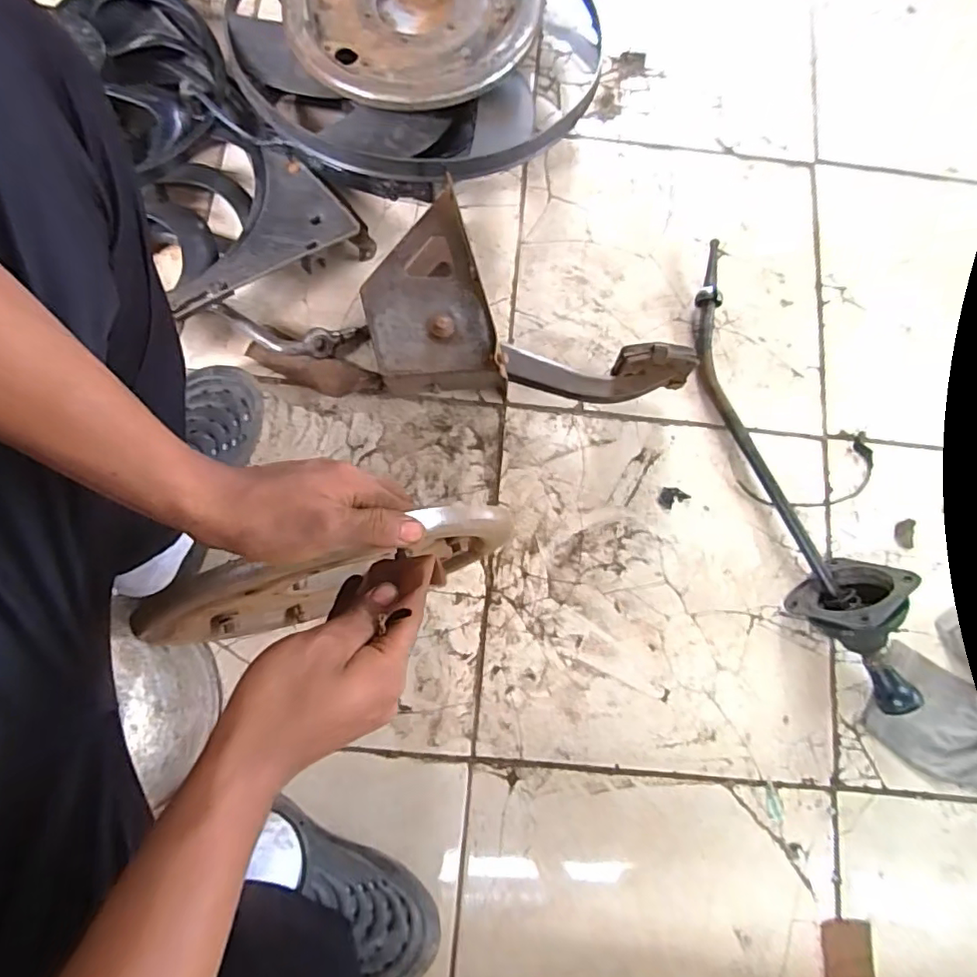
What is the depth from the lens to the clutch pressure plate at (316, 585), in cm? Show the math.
Edges: (131, 630), (511, 524)
Physical size across the line of sight ≈ 34.4 cm
Size in the image = √((511 - 131)² + (630 - 524)²) = 395 px
Focal length ≈ 570 px
Distance from the camera = focal length × physical size / size in the image = 570 × 34.4 / 395 = 49.6 cm
